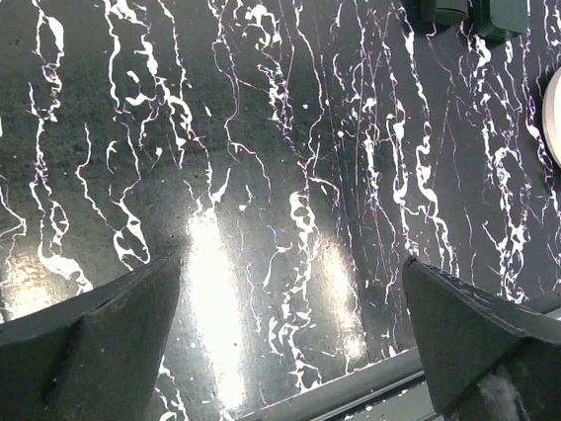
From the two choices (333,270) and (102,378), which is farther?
(333,270)

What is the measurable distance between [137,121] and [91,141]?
42mm

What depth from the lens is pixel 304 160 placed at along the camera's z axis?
1.307ft

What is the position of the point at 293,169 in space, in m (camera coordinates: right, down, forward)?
(0.014, -0.042, 0.394)

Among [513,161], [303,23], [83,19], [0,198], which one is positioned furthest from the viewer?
[513,161]

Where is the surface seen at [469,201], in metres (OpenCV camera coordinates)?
(0.244, -0.012, 0.485)

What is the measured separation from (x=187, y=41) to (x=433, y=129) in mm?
300

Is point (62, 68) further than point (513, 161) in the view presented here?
No

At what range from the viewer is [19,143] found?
0.306 m

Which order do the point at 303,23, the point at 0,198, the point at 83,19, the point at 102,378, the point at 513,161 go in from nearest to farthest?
1. the point at 102,378
2. the point at 0,198
3. the point at 83,19
4. the point at 303,23
5. the point at 513,161

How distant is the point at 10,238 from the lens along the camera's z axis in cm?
30.2

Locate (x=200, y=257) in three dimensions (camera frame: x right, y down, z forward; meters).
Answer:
(-0.073, 0.043, 0.355)

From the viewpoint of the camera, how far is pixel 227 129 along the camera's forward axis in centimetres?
36.9

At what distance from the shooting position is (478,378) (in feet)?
0.284

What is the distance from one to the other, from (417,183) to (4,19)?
0.422 metres

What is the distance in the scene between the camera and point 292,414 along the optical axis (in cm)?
38.7

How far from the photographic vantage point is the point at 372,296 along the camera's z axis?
0.425 metres

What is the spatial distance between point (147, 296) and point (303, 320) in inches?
11.62

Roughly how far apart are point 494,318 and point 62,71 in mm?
354

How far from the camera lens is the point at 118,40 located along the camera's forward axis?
1.101 ft

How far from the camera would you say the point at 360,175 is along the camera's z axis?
42.4 centimetres

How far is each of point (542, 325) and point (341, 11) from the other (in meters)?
0.422

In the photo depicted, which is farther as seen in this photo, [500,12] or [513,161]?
[513,161]
